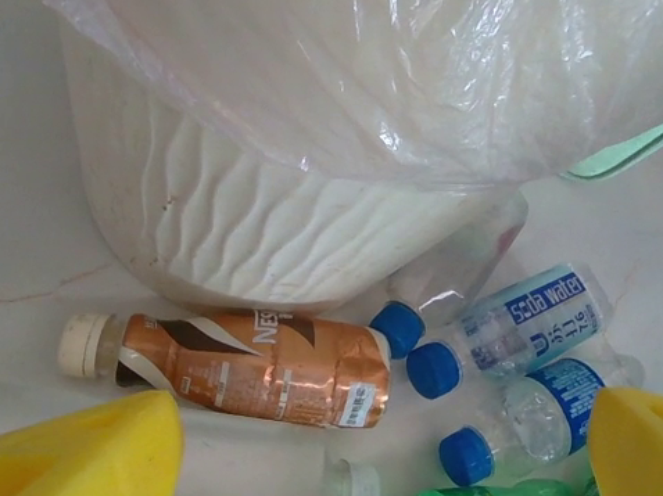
1. From the camera's view, which of the two is not the rightmost: the brownish bottle seen at [250, 369] or the plastic liner seen at [416, 36]?
A) the brownish bottle
B) the plastic liner
A
2. If a banner gradually covered the image from the top down, which of the brownish bottle seen at [250, 369] or the plastic liner seen at [416, 36] would be hidden first?
A) the plastic liner
B) the brownish bottle
A
3. Suppose the brownish bottle seen at [250, 369] was the goal and the gripper had been traveling to the left as the camera sees it. Has it overshot or stopped short?
A) overshot
B) stopped short
B
4. If the gripper ignored the item closer to the image's top edge, which of the brownish bottle seen at [250, 369] or the plastic liner seen at [416, 36] would it pick?
A) the brownish bottle
B) the plastic liner
A
